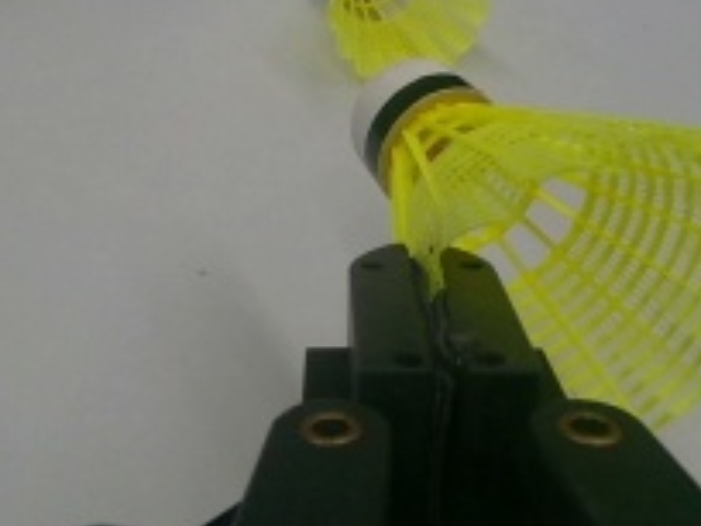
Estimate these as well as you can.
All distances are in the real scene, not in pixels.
Straight-line distance, the spot at pixel (211, 91) to the spot at pixel (472, 321): 20 cm.
The depth of the spot at pixel (572, 472) is 7 cm.
Going straight from the spot at pixel (46, 225) to the spot at pixel (39, 366) covers 5 cm.
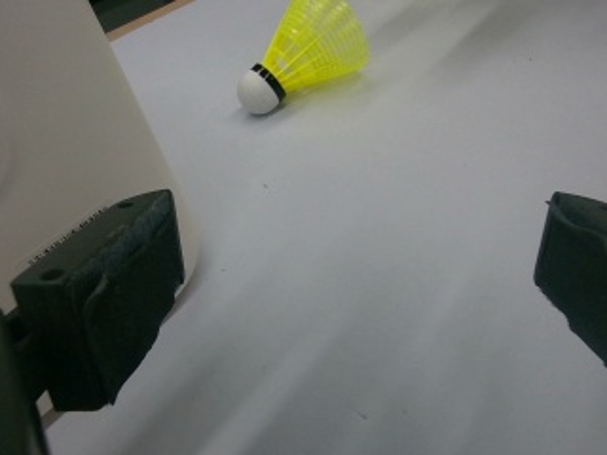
Straight-line distance, the spot at pixel (57, 120) to the spot at pixel (260, 188): 11 cm.
The depth of the spot at pixel (260, 188) is 22 cm.
Going straight from the spot at pixel (298, 323) to the spot at pixel (368, 260) covers 4 cm.
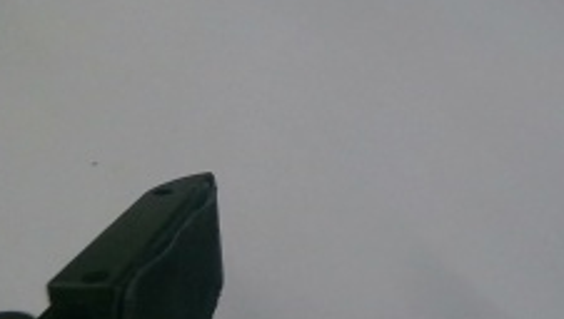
Straight-line distance, the spot at pixel (160, 267) to the spot at pixel (51, 130): 17 cm.
The depth of the spot at pixel (51, 130) is 22 cm.
Going straight from the spot at pixel (345, 80) to the spot at pixel (318, 190) covers 8 cm.
